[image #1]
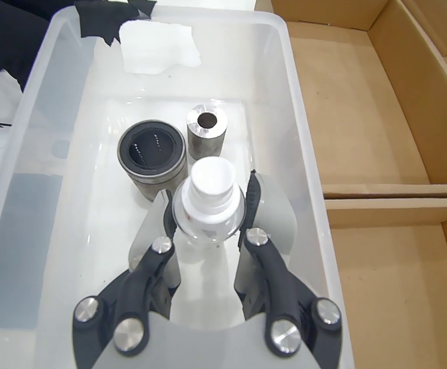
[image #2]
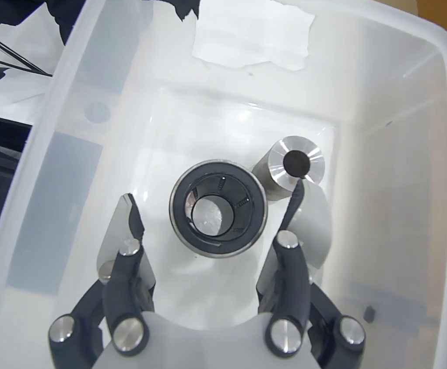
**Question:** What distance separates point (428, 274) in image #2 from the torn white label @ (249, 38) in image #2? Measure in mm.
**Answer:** 163

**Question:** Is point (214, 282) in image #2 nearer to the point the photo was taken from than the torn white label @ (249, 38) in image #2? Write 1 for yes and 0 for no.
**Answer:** 0

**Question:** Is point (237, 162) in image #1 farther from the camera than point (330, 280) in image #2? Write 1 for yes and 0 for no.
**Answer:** 1

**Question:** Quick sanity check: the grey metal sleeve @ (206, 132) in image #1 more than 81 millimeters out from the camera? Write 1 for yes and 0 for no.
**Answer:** 1

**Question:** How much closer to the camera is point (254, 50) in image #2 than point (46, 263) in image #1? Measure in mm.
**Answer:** 29

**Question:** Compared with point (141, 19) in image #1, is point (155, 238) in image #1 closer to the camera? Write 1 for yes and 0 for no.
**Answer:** 1

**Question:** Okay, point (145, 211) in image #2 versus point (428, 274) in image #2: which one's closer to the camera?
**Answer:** point (428, 274) in image #2

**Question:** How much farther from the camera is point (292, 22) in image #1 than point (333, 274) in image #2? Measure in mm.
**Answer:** 168

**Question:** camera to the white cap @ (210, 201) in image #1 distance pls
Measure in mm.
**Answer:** 89

